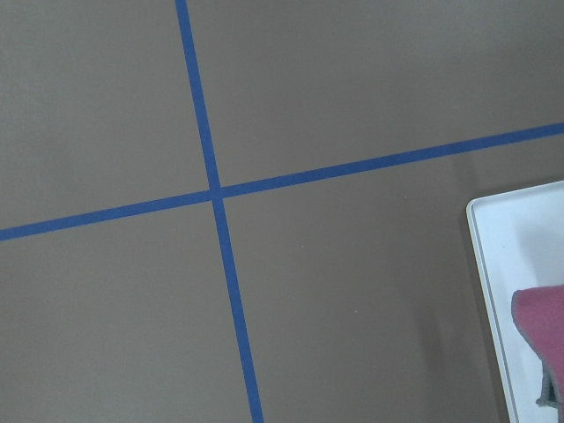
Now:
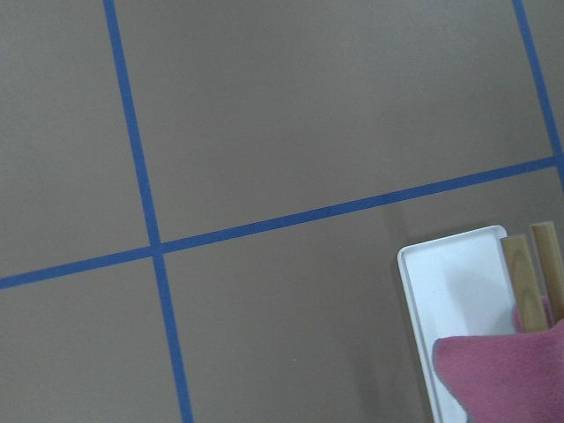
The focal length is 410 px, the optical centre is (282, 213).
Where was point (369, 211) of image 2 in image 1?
[438, 160]
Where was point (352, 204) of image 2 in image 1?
[419, 153]
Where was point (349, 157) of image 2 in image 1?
[418, 103]
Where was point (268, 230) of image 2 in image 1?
[331, 177]
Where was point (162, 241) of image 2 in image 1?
[222, 185]
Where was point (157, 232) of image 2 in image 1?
[217, 176]
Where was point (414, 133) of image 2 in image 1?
[488, 79]
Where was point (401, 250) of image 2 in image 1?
[471, 202]
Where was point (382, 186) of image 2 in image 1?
[452, 134]
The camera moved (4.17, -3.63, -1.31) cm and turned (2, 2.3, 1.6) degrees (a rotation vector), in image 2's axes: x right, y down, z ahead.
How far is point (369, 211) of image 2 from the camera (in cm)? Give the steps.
Match in image 1: (438, 160)
Lens distortion: small
Without the rotation = (438, 160) rotated by (-2, -2.3, -1.6) degrees = (418, 171)
Disparity in x = 418 − 369 = 49 px
Pixels from centre = 418 − 282 = 136 px
Depth = (focal length × move right − pixels from centre × move ahead) / disparity = (410 × 4.17 − 136 × (-1.31)) / 49 = (1709.7 − (-178.16)) / 49 = 1887.86 / 49 = 38.5 cm
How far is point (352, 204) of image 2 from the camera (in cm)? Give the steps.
Match in image 1: (419, 153)
Lens distortion: small
Without the rotation = (419, 153) rotated by (-2, -2.3, -1.6) degrees = (399, 165)
Disparity in x = 399 − 352 = 47 px
Pixels from centre = 399 − 282 = 117 px
Depth = (focal length × move right − pixels from centre × move ahead) / disparity = (410 × 4.17 − 117 × (-1.31)) / 47 = (1709.7 − (-153.27)) / 47 = 1862.97 / 47 = 39.6 cm
